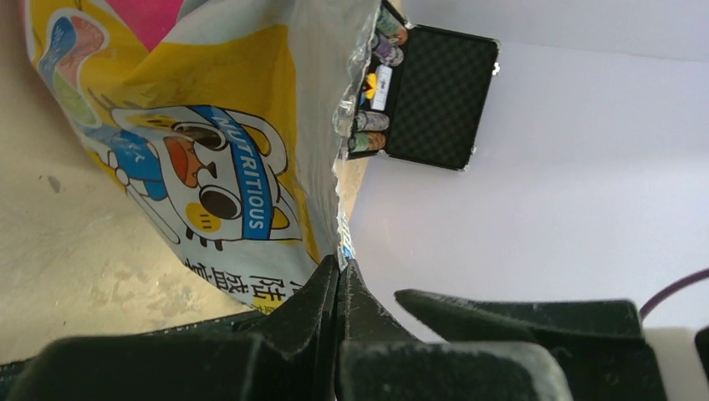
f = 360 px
Query: how far away is the spot at pixel [445, 247] from the camera in this shot
[A] 147 centimetres
[B] 86 centimetres
[C] 249 centimetres
Result: [B]
Query: If you measured from the camera, how much farther would the spot at pixel [486, 127] be than the spot at pixel [54, 236]?
[A] 15 centimetres
[B] 60 centimetres
[C] 30 centimetres
[D] 7 centimetres
Result: [B]
Query: Which of the spot at pixel [451, 285] and the spot at pixel [364, 117] is the camera farther from?
[A] the spot at pixel [451, 285]
[B] the spot at pixel [364, 117]
Result: [A]
Query: Check whether the distance from the camera to the spot at pixel [64, 210] exceeds 10 centimetres.
[A] No
[B] Yes
Result: [B]
Query: What's the z-distance of the spot at pixel [645, 189] from the camera?
[A] 30 centimetres
[B] 48 centimetres
[C] 78 centimetres
[D] 126 centimetres
Result: [C]
